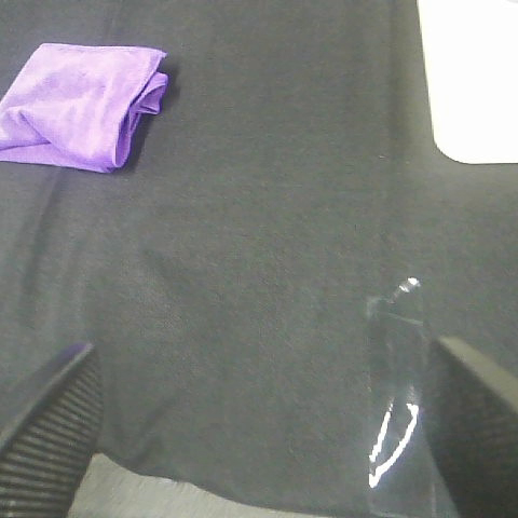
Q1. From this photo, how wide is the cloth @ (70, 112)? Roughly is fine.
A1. approximately 16 cm

